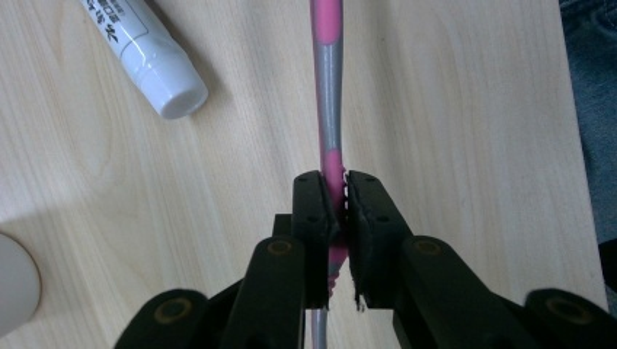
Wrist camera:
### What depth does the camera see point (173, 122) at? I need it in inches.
7.1

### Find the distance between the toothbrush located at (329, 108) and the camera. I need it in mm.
85

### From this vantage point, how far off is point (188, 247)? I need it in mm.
189

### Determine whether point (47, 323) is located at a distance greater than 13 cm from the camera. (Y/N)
Y

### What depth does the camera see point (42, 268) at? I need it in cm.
20.5

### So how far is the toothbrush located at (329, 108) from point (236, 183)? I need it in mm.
107

